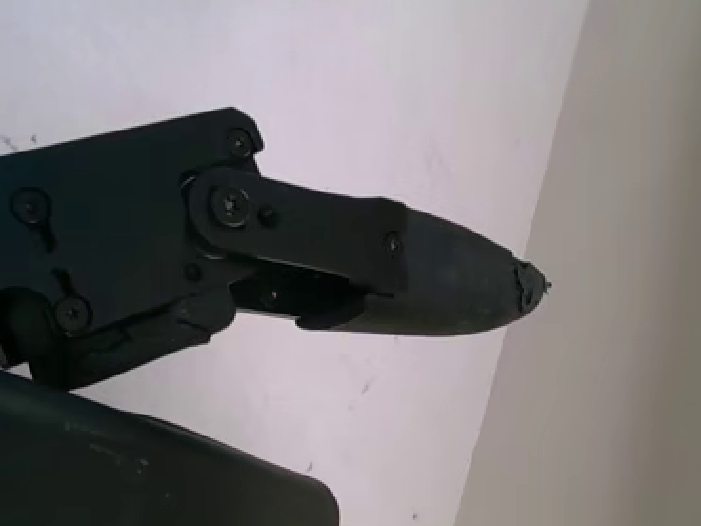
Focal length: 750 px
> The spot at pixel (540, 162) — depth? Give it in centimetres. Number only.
62
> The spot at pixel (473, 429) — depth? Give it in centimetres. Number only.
56
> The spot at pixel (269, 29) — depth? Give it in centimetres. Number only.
31
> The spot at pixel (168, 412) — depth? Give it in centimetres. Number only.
29
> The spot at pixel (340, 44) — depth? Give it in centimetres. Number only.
35
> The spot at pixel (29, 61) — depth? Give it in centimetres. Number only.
21
